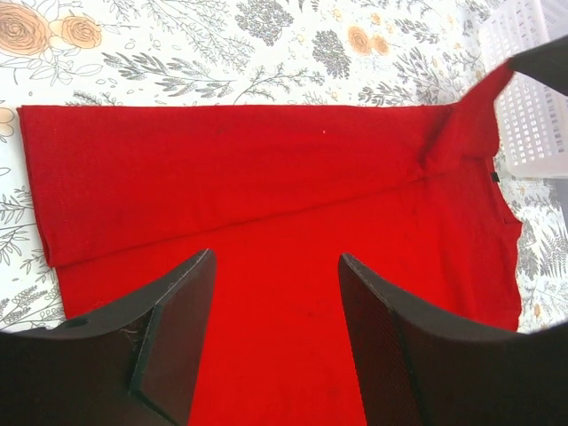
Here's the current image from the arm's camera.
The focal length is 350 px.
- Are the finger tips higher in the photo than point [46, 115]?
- no
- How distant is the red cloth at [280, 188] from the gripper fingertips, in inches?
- 7.2 inches
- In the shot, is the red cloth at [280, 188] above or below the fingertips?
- above
